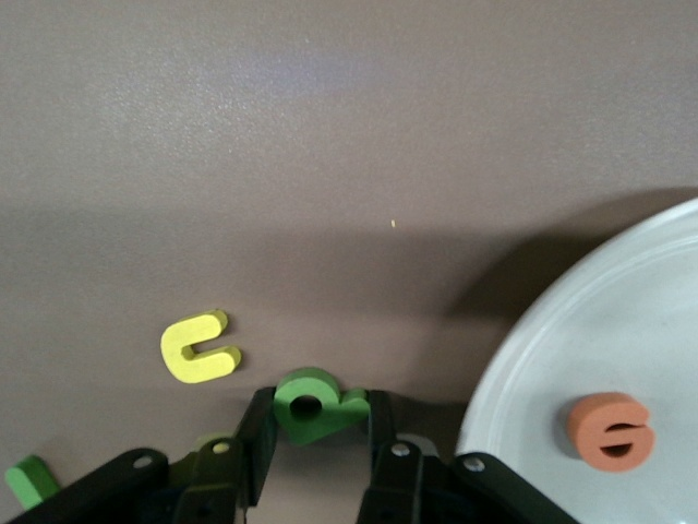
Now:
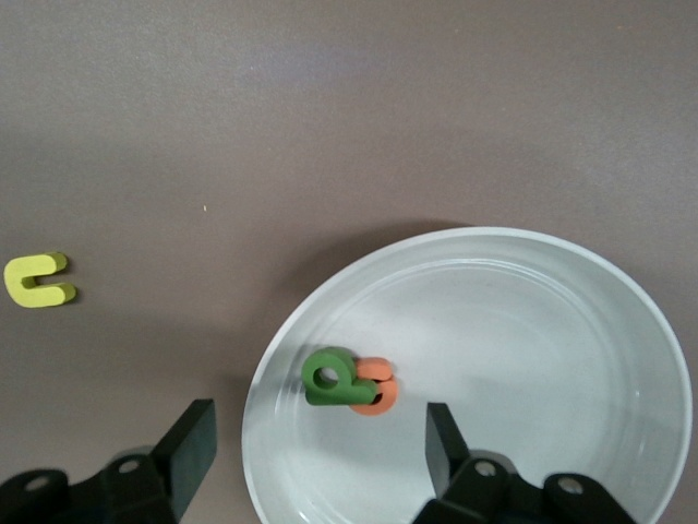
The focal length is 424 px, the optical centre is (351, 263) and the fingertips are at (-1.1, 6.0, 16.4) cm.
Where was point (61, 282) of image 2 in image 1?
[224, 346]
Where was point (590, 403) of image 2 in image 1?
out of view
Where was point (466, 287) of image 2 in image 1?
out of view
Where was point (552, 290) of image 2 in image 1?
out of view
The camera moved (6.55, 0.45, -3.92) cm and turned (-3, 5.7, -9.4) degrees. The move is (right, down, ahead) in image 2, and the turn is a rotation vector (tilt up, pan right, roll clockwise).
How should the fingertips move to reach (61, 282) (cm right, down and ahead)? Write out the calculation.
Same point in image 1: (224, 346)
Lens distortion: small
With the camera's turn undone = (224, 346) rotated by (3, -5.7, 9.4) degrees = (167, 300)
Parallax in x = 167 − 61 = 106 px
Pixels from centre = 167 − 351 = -184 px
Depth = (focal length × move right − pixels from centre × move ahead) ÷ parallax = (424 × 6.55 − (-184) × (-3.92)) ÷ 106 = (2777.2 − 721.28) ÷ 106 = 2055.92 ÷ 106 = 19.4 cm
Right of the camera ≈ -13.5 cm
Down from the camera ≈ 0.9 cm
From the fingertips = (right, down, depth) − fingertips = (-13.5, 0.9, 19.4) − (-1.1, 6.0, 16.4) = (-12.4, -5.1, 3.0) cm
Between the fingers? no
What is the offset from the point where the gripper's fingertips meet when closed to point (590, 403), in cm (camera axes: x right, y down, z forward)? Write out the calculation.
Same point in image 1: out of view, so can't triangulate
Depth by eye ≈ 19.9 cm
Right of the camera ≈ 11.4 cm
Down from the camera ≈ 6.6 cm
From the fingertips = (right, down, depth) − fingertips = (11.4, 6.6, 19.9) − (-1.1, 6.0, 16.4) = (12.5, 0.6, 3.5) cm
Between the fingers? no
